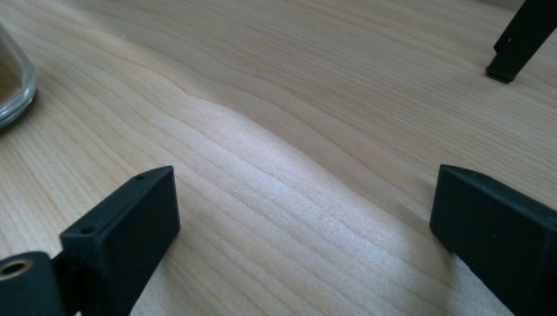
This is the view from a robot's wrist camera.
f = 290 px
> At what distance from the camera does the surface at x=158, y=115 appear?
13.1 cm or so.
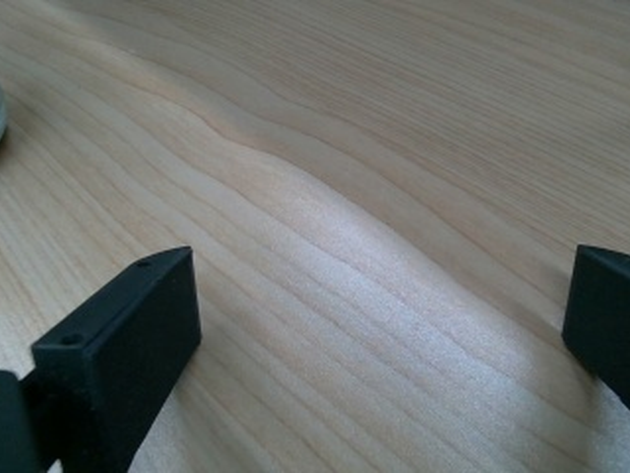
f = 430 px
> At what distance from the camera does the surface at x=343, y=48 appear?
17.5 cm or so.
